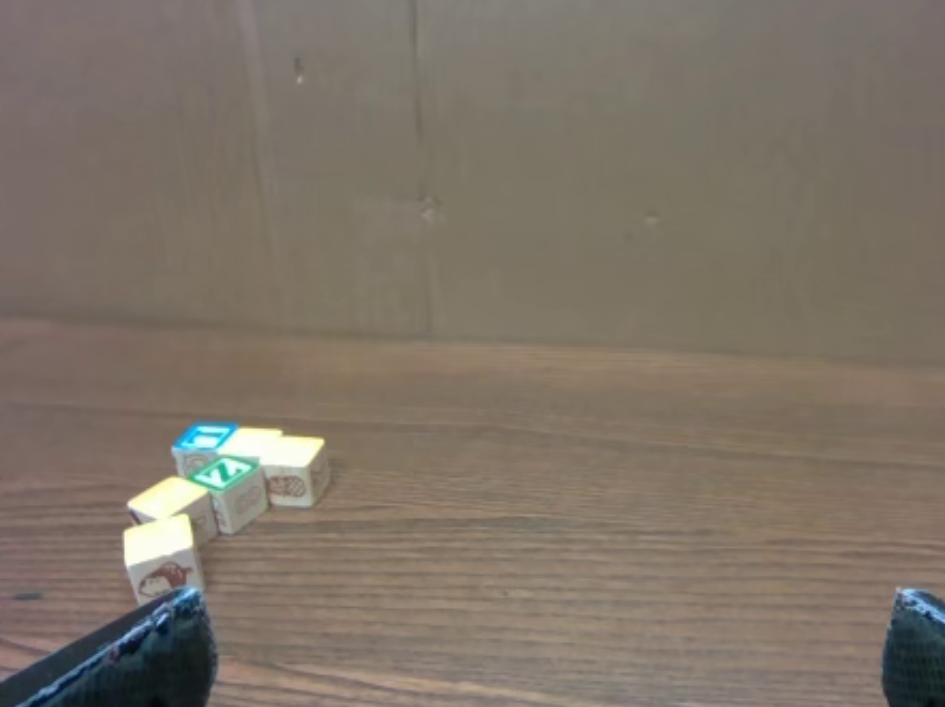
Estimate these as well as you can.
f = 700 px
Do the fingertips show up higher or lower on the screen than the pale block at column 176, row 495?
Lower
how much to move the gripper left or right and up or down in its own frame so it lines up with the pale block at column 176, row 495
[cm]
20 to the left, then 14 down
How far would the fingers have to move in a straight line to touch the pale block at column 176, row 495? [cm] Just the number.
34
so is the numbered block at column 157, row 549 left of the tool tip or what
Yes
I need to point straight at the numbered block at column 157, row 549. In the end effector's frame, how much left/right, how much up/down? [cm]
19 to the left, then 15 down
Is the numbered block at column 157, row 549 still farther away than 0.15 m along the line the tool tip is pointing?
Yes
